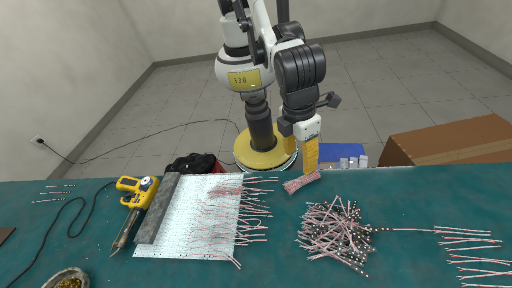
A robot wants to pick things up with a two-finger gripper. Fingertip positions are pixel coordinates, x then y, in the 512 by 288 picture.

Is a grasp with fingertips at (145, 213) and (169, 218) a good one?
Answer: Yes

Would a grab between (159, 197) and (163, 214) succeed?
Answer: No

